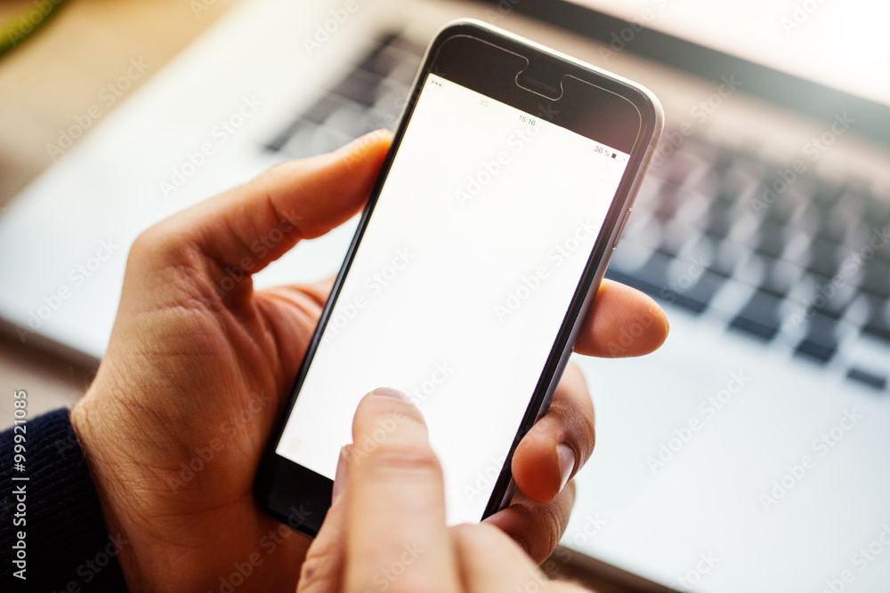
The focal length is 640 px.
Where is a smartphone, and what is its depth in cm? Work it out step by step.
Pixel: (469, 266)
Opposite edges: (316, 532), (572, 60)
Apparent span = √((572 − 316)² + (532 − 60)²) = 537 px
Real span ≈ 13.3 cm
Distance = focal length × real span / apparent span = 640 × 13.3 / 537 = 15.9 cm
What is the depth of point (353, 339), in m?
0.162
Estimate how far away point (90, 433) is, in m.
0.169
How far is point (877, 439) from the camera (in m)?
0.181
